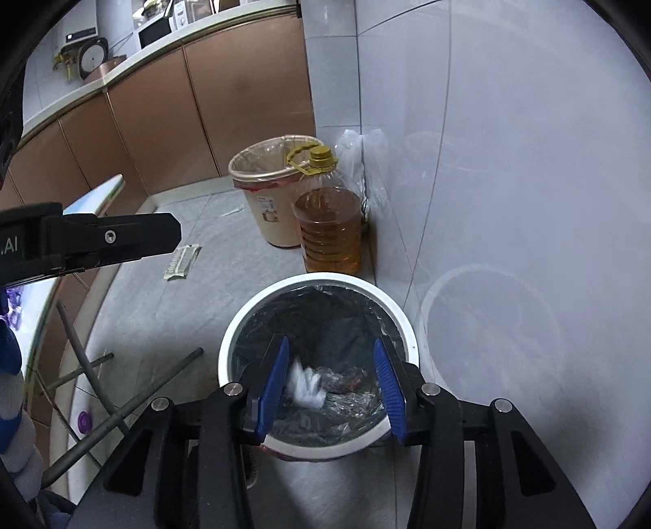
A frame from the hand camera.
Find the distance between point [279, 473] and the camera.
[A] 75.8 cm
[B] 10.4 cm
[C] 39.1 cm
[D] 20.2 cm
C
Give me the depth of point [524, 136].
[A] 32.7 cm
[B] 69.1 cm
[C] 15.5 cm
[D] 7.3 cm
D
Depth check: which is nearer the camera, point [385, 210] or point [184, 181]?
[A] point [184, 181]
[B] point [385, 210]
B
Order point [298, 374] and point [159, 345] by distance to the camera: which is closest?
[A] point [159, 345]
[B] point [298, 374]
B
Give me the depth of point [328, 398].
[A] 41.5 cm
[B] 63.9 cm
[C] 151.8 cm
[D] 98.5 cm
A
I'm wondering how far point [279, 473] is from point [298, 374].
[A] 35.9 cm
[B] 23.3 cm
B
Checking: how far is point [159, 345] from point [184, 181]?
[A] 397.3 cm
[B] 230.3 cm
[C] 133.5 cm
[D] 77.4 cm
D
